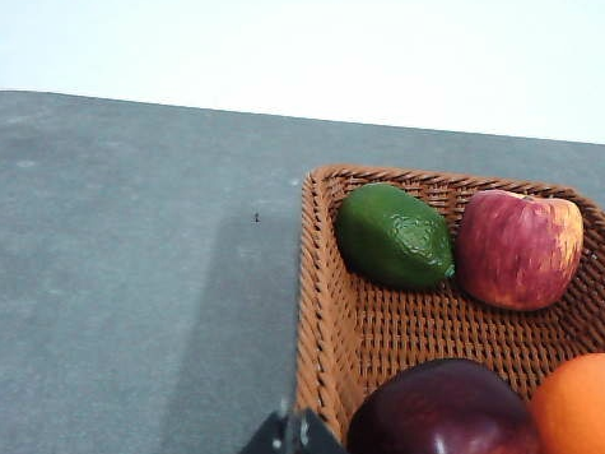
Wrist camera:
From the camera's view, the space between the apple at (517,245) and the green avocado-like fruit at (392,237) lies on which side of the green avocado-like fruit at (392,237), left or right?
right
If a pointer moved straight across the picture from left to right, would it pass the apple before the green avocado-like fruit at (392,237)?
no
